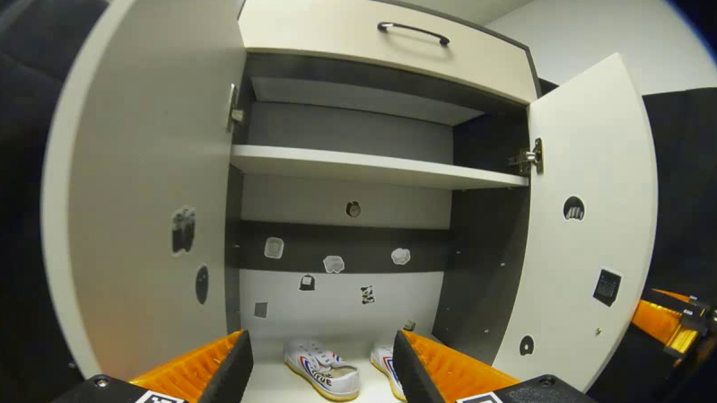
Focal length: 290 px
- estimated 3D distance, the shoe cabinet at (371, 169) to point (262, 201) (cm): 29
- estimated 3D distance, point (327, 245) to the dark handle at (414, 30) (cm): 50
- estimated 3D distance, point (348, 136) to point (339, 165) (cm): 27
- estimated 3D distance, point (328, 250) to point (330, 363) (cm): 27
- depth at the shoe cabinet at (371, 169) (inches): 16
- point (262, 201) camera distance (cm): 58
